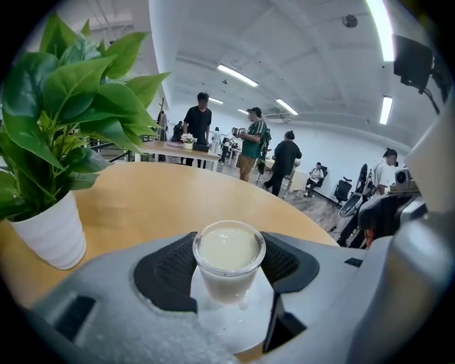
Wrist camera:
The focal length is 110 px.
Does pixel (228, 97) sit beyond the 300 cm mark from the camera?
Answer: Yes
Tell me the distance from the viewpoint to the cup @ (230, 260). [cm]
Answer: Approximately 7.2 cm
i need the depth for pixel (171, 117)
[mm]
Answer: Approximately 4753 mm
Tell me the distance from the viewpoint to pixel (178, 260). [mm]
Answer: Approximately 64 mm
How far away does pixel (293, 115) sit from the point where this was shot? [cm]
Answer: Approximately 419.6 cm
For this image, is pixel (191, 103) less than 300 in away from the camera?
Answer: Yes
